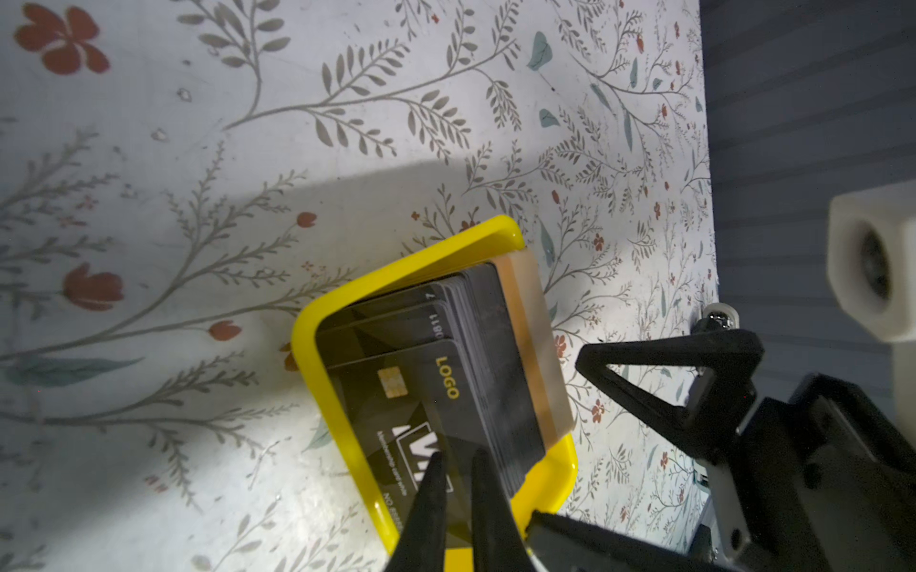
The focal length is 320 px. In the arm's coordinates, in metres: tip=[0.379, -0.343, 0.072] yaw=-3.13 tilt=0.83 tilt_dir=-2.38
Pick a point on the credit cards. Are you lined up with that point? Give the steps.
Credit cards: at (421, 393)
Going straight down, the gripper lands at: (399, 437)
Error right in the image ≈ 0.003 m
Error up in the image ≈ 0.016 m
Image right, in the arm's axes = (cos(yaw), sin(yaw)) = (cos(-3.13), sin(-3.13)) = (-1.000, -0.012)
Image up, in the arm's axes = (-sin(yaw), cos(yaw)) = (0.012, -1.000)
Move = error right × image right + error up × image up = 0.003 × (-1.000, -0.012) + 0.016 × (0.012, -1.000) = (-0.003, -0.016) m
New position = tip + move = (0.379, -0.343) + (-0.003, -0.016) = (0.376, -0.359) m
Distance to move = √((-0.003)² + (-0.016)²) = 0.016 m
Lined up (within 0.02 m)? 0.016 < 0.02, so yes
